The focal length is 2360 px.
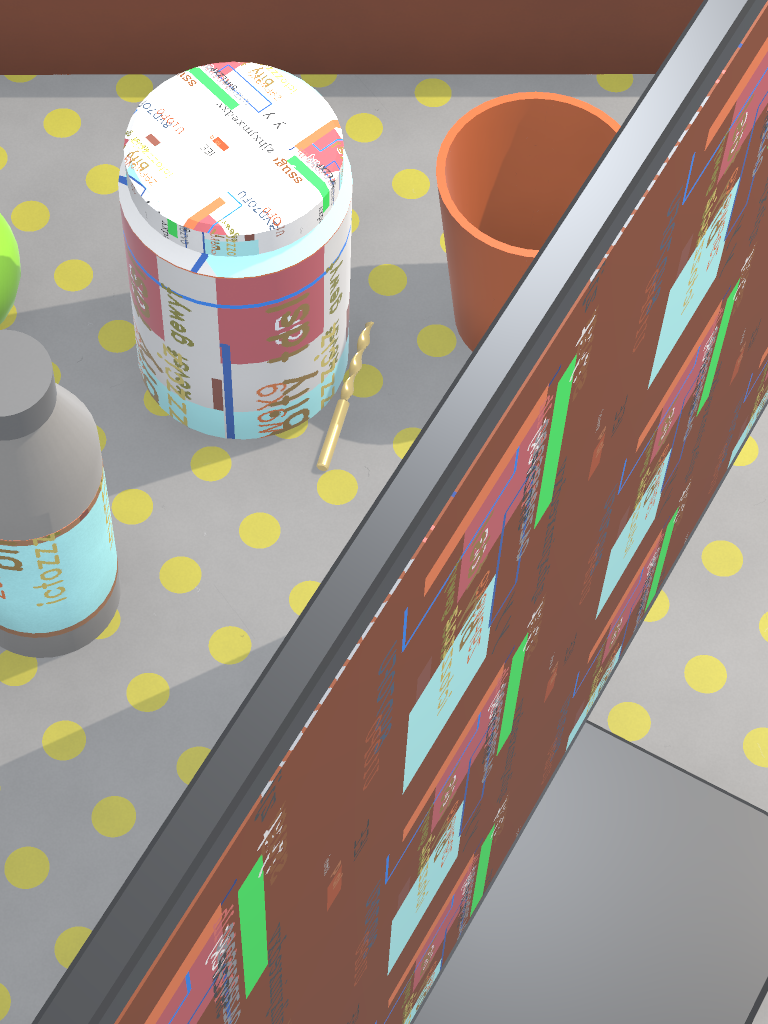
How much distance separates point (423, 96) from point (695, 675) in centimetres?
26.1

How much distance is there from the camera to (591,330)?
42.0cm

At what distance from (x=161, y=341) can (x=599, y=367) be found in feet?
1.190

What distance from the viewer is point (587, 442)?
47.0 centimetres

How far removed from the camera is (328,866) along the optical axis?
424mm

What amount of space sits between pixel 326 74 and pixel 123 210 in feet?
0.616

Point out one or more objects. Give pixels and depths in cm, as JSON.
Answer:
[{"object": "jar", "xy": [238, 248], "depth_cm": 73.0}]

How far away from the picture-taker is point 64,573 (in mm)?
740

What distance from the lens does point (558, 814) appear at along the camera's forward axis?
0.751 meters

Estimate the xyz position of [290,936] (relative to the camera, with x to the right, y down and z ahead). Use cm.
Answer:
(-1.7, 7.6, 42.2)

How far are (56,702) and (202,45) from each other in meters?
0.270

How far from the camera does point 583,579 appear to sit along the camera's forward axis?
0.551 metres

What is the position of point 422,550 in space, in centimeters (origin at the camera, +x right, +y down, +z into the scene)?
(0.6, 0.6, 37.5)

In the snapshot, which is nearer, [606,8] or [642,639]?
[642,639]

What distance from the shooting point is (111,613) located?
78.9 centimetres

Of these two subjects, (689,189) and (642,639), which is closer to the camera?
(689,189)

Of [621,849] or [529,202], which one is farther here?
[529,202]

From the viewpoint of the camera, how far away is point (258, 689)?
13.79 inches
